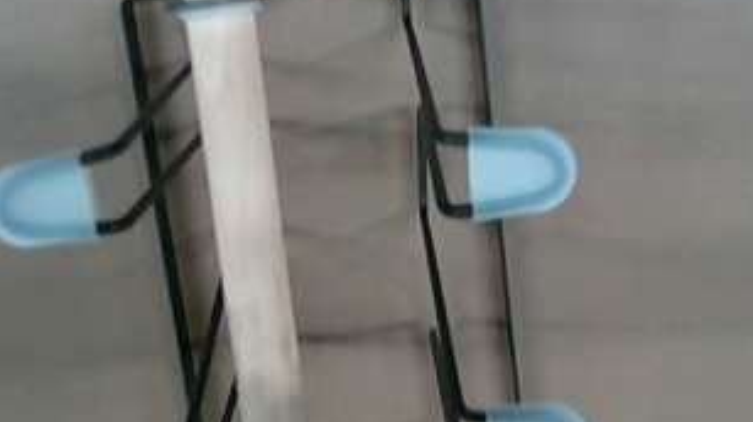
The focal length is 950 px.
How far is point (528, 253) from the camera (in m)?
0.372
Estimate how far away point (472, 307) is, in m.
0.376
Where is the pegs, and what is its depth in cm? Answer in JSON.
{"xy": [516, 177], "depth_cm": 21.6}
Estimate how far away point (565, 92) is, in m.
0.360
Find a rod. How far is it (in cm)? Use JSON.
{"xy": [246, 268], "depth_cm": 19.0}
